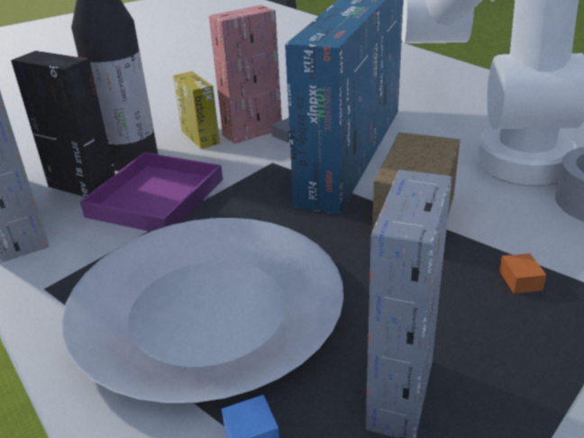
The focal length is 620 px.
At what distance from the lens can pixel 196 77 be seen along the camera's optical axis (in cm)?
86.8

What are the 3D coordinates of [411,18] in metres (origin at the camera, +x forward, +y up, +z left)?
(0.907, 0.297, -0.177)

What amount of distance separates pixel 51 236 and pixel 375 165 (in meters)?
0.41

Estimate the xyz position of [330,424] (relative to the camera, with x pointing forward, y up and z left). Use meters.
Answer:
(0.471, -0.156, -0.029)

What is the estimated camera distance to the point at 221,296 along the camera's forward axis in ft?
1.96

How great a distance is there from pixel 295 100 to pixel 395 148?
0.12 m

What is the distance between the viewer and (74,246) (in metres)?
0.69

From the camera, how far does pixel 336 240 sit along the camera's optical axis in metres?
0.67

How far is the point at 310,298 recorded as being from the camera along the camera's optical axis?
0.58 meters

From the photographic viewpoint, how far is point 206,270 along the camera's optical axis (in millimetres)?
632

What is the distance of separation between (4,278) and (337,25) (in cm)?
44.2

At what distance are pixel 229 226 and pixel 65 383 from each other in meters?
0.23

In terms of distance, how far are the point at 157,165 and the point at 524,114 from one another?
468 mm

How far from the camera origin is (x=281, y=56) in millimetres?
1205

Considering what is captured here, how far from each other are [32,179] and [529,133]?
0.64 metres

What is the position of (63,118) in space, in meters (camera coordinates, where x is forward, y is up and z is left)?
(0.720, 0.117, 0.265)

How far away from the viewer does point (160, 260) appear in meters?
0.64

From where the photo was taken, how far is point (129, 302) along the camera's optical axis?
0.59m
